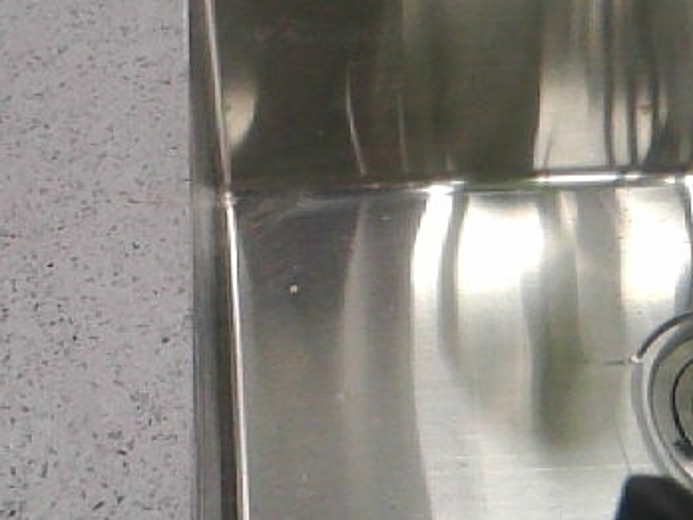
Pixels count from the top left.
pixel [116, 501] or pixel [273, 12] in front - Pixel [116, 501].
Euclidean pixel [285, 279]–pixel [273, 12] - 146 mm.
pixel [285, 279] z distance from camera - 542 mm.
